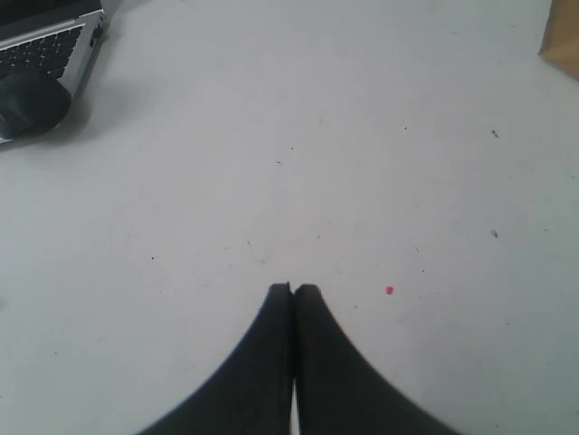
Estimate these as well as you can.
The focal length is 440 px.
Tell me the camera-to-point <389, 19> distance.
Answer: 40.4 cm
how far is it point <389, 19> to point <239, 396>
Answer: 39.8 cm
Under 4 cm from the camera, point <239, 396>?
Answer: no
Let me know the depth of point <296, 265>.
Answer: 25.9 cm
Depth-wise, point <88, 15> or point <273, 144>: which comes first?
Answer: point <273, 144>
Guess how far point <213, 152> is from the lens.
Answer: 34.6 cm
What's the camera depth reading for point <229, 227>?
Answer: 29.2 cm
